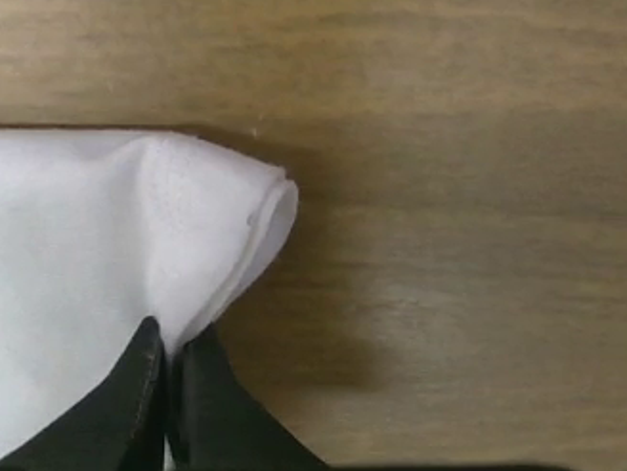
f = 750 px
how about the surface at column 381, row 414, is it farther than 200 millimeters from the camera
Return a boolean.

False

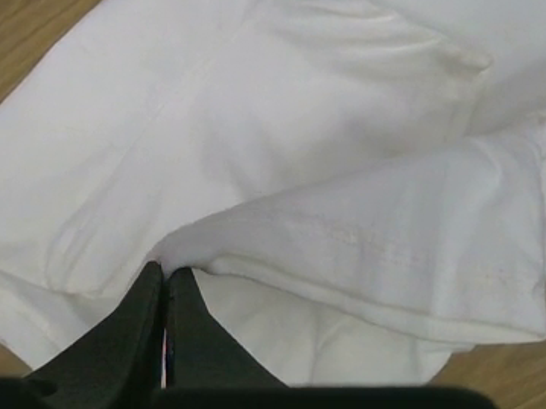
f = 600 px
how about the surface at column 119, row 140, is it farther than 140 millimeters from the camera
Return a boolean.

True

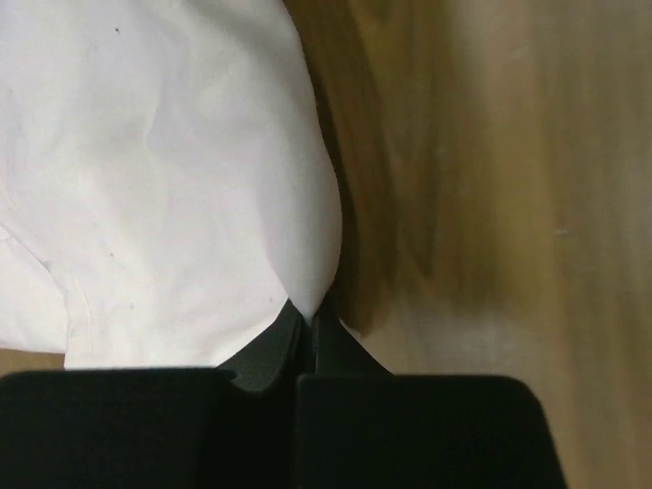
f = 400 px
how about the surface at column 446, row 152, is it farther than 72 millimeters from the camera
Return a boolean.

True

